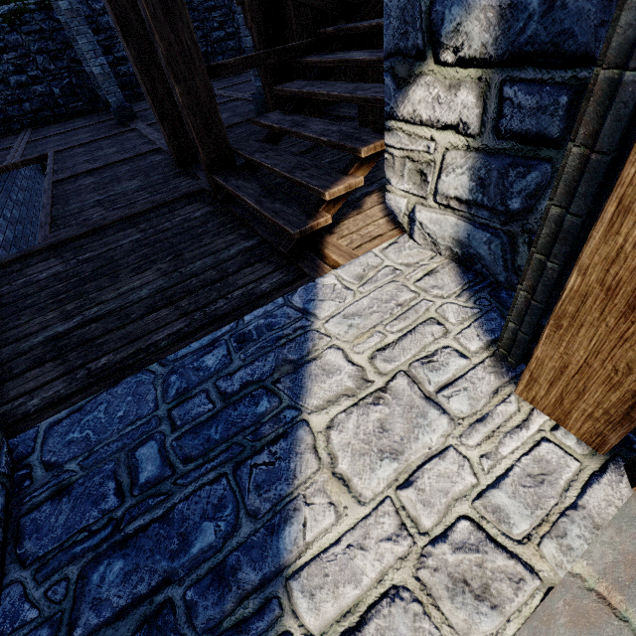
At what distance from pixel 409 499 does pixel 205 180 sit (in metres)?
4.49

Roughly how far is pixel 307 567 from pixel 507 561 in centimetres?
68

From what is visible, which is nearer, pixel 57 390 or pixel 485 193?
pixel 485 193

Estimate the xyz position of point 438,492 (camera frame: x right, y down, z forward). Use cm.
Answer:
(47, 68, 125)

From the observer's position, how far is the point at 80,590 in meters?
1.20

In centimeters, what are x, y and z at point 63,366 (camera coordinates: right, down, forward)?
(-174, 33, 217)

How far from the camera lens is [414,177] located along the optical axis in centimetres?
215

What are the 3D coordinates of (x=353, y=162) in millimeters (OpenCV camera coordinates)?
(276, -1218, 2490)

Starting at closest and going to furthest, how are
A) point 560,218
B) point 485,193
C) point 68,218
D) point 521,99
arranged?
point 560,218 → point 521,99 → point 485,193 → point 68,218

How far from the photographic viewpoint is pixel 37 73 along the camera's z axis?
11422 mm

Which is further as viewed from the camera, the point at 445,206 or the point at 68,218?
the point at 68,218

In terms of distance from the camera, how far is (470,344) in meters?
1.73

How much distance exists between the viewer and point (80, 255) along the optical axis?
132 inches

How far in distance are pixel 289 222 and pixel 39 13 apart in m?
15.9

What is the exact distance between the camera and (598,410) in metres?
1.13

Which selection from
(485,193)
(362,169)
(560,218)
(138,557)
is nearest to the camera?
(560,218)

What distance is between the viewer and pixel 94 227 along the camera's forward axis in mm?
3787

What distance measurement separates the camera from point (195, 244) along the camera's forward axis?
3133 millimetres

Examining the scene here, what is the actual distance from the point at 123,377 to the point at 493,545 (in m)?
2.05

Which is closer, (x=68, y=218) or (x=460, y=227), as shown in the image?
(x=460, y=227)

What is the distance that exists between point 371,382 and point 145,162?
6095 millimetres

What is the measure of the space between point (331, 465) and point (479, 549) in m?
0.60

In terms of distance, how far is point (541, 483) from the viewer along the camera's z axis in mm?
1215
